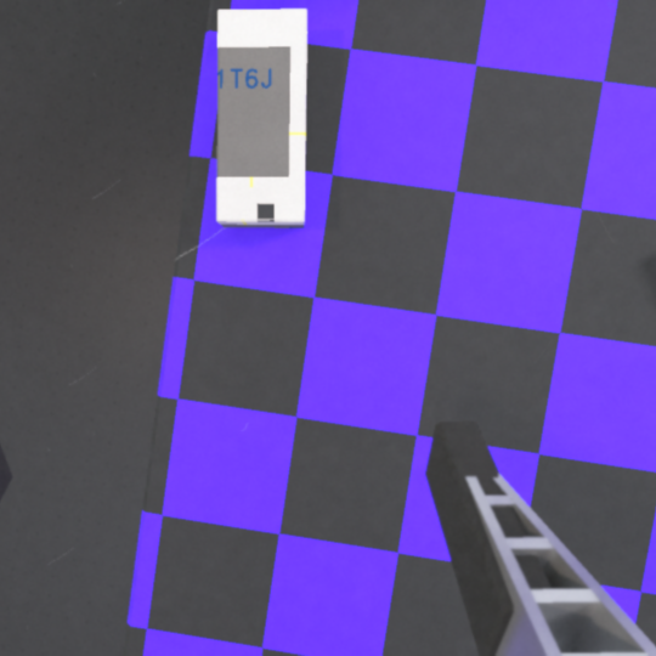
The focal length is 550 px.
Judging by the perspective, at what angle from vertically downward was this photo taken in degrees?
4
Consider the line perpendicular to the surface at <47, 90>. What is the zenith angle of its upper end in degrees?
0
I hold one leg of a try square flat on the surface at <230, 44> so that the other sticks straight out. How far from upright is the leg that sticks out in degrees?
0
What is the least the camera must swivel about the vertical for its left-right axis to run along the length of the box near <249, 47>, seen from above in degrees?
89
